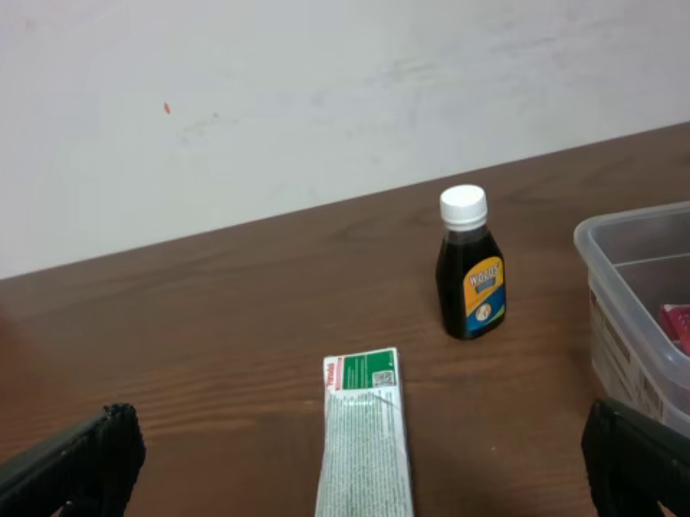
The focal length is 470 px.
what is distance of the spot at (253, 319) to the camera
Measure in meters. 0.437 m
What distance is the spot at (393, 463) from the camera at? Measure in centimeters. 24.2 cm
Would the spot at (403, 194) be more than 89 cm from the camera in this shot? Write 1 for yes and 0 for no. 0
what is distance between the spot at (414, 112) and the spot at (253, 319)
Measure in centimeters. 31.8 cm
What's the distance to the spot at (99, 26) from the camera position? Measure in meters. 0.512 m
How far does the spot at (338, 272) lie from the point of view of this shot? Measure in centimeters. 47.2 cm
